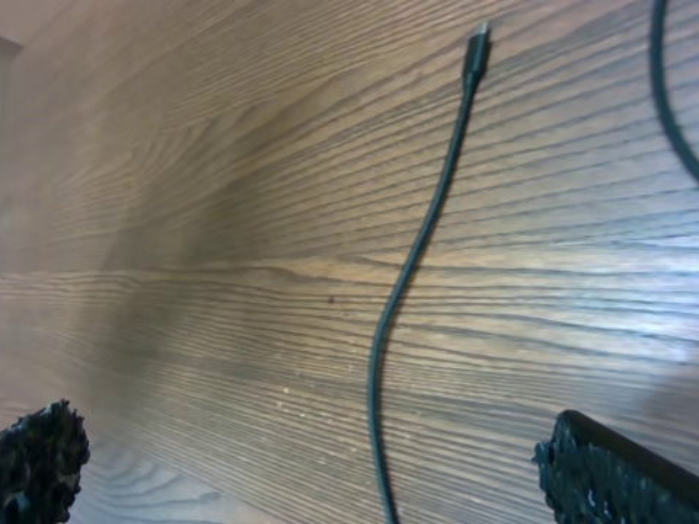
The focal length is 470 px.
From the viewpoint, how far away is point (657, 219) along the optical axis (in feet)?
0.636

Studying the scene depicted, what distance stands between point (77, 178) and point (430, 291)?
47.7 centimetres

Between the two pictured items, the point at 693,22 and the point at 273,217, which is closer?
the point at 693,22

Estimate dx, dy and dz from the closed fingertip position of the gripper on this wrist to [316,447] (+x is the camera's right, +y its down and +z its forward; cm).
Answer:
(-1.4, 7.6, 18.6)

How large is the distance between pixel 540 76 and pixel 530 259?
0.288 feet

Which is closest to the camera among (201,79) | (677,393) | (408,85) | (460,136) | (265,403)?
(677,393)

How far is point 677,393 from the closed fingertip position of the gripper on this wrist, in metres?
0.157

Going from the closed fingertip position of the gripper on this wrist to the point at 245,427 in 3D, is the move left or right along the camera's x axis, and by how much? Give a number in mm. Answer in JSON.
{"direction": "left", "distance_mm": 66}

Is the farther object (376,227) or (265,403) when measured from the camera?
(265,403)

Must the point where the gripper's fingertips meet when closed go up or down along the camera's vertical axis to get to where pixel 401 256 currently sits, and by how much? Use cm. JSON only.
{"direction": "up", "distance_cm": 3.7}

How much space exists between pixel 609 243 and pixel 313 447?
7.60 inches

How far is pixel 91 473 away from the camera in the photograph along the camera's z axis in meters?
0.439

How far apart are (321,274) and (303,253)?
0.021m

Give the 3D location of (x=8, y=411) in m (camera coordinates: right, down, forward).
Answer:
(-0.447, 0.196, 0.590)

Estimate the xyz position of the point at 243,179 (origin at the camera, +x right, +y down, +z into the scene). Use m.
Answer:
(-0.080, -0.062, 0.351)

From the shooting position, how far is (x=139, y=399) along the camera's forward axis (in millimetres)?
403

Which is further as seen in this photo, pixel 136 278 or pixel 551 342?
pixel 136 278

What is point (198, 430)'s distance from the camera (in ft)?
1.141

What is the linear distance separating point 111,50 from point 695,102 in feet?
1.839

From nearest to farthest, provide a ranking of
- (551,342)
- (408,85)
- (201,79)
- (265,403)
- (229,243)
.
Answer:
(551,342) < (408,85) < (265,403) < (229,243) < (201,79)

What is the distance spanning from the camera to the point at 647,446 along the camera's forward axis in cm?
18.7

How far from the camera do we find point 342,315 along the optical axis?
281mm

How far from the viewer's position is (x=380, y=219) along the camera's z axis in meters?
0.273

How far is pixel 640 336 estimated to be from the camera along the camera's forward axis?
0.632 ft

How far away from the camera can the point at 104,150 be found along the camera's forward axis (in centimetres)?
50.5

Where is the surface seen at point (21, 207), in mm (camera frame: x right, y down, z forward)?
(-475, -79, 653)

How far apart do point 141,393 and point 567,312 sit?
347 millimetres
